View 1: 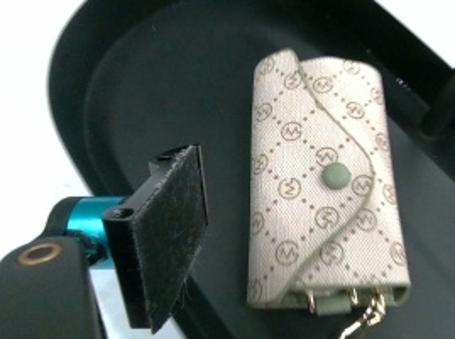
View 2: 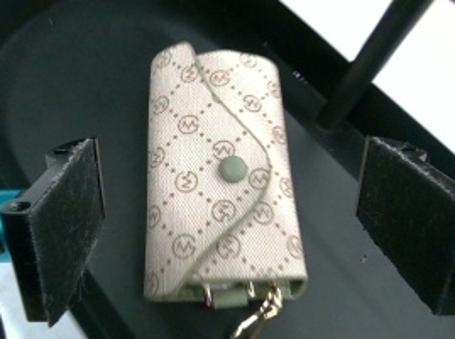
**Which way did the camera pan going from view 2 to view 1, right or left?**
left

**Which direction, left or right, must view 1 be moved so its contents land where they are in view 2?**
left

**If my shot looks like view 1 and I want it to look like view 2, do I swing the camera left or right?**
right

